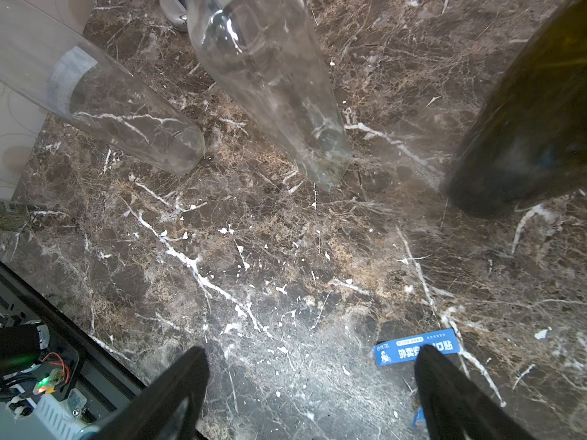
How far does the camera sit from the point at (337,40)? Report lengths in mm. Approximately 322 millimeters.
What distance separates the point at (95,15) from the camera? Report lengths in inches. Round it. Approximately 21 inches.
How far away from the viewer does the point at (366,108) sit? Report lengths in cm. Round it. Approximately 29 centimeters.
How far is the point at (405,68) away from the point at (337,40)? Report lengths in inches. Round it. Approximately 4 inches.
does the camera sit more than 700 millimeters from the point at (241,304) No.
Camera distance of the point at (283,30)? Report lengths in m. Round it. Approximately 0.12 meters.
